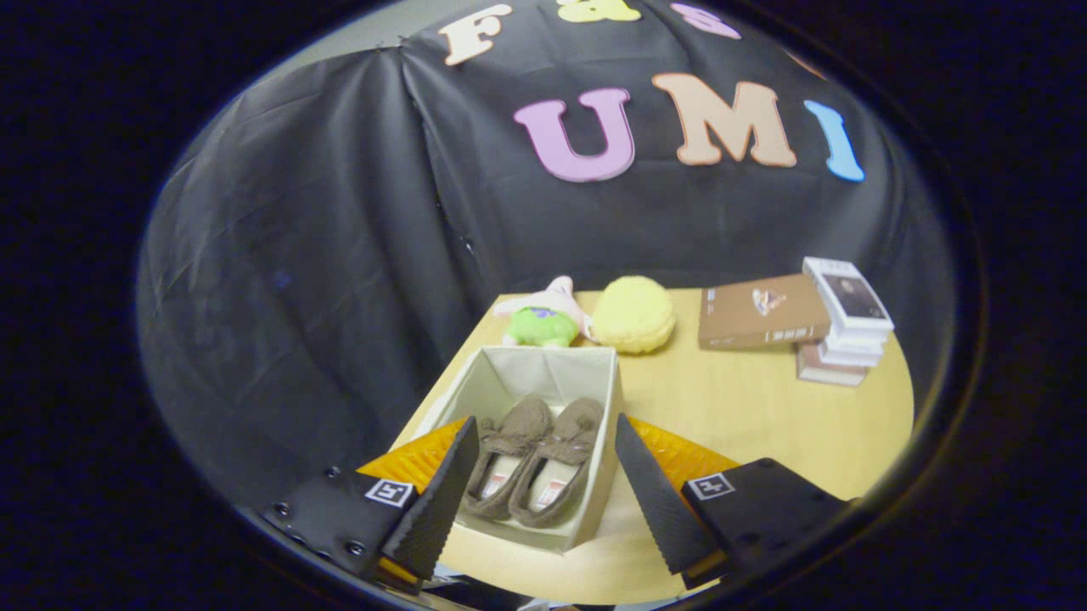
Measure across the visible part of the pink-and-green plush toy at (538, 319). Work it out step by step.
True size ≈ 15.5 cm
Edge pixels: (507, 329), (579, 307)
Size in pixels = sqrt((579 - 507)^2 + (329 - 307)^2) = 75 px
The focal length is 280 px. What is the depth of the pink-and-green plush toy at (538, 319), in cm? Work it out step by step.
Depth = focal length * true size / size in pixels = 280 * 15.5 / 75 = 57.9 cm
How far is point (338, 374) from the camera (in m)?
0.593
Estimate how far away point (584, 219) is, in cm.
74.8
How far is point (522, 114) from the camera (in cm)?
57.9
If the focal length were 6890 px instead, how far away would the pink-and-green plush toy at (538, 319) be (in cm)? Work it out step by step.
Depth = focal length * true size / size in pixels = 6890 * 15.5 / 75 = 1423.9 cm
